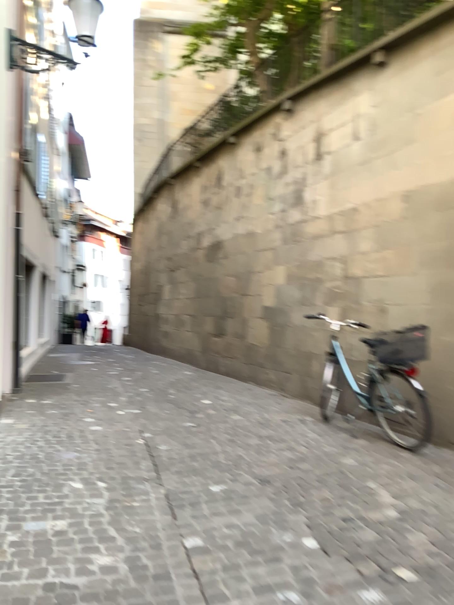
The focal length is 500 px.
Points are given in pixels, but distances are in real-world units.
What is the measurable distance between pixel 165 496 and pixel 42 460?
3.73 feet

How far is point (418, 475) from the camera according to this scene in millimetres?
3715

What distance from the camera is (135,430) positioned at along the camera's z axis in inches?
194

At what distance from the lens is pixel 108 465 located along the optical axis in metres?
3.89

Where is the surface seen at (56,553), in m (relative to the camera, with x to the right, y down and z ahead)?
(-0.85, 1.29, 2.51)

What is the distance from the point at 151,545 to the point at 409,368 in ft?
8.63

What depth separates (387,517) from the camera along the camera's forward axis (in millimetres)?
3004

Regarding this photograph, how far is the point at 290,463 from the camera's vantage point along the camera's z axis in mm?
3994

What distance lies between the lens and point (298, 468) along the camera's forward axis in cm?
388

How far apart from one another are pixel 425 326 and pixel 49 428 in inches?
143

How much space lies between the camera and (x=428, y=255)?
4.59m

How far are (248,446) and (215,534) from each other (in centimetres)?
165

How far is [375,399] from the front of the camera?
4.61 metres

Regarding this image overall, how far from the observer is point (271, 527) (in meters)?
2.89

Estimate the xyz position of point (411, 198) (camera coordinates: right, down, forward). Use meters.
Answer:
(1.78, -0.93, 4.81)

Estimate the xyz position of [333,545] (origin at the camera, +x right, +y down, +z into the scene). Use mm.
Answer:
(568, 1323, 2656)
